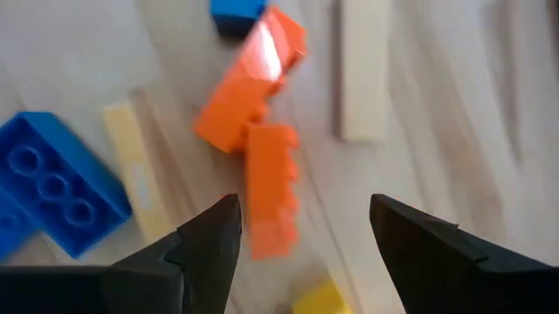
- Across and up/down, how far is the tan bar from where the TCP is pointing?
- right by 3.1 cm / up by 4.4 cm
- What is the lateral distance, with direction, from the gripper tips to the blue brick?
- left by 11.9 cm
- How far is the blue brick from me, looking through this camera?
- 13.4 cm
